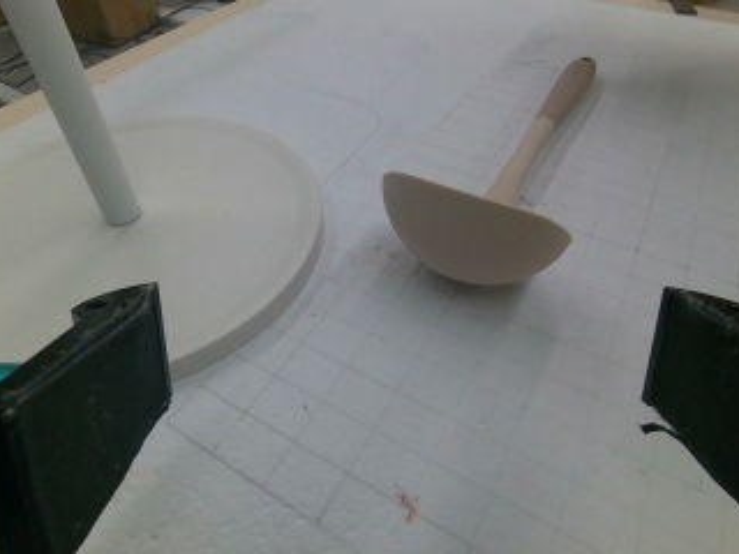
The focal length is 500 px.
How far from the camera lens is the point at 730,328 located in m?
0.078

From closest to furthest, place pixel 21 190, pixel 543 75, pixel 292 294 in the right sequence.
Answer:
1. pixel 292 294
2. pixel 21 190
3. pixel 543 75

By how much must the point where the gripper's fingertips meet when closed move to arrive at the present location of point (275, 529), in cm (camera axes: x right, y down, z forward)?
(-3.8, 7.8, 5.4)

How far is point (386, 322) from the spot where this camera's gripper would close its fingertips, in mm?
118

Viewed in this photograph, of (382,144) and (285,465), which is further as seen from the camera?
(382,144)

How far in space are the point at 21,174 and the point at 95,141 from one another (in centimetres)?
9.8

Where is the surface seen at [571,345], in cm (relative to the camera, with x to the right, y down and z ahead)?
(9.0, 3.0, 22.5)

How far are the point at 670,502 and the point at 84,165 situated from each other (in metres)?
0.281

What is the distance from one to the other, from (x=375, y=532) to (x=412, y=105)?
30.1 cm

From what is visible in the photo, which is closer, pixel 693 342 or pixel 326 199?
pixel 693 342

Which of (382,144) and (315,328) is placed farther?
(382,144)

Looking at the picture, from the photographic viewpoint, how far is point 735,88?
15.91 inches

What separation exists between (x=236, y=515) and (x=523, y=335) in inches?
5.50

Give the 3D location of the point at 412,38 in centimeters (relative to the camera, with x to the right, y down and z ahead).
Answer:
(3.9, -22.2, 46.6)

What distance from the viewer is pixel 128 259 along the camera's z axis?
0.788 ft

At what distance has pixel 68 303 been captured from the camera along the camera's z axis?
22.0 cm

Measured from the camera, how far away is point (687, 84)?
407 mm

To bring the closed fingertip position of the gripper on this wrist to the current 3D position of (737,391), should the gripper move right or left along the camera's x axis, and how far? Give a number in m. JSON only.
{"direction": "right", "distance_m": 0.048}

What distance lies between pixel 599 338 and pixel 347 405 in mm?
118

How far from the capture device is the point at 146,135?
32.0cm

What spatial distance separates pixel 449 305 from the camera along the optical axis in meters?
0.239

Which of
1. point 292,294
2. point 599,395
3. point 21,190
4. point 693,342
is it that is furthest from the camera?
point 21,190

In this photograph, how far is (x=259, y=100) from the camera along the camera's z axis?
1.237 ft

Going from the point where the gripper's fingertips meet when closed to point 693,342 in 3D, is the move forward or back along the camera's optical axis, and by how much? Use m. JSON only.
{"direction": "back", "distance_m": 0.029}

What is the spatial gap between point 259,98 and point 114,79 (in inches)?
5.03

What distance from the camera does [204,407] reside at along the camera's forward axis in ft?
0.651

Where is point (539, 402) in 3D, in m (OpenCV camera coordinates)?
(0.068, 0.051, 0.204)
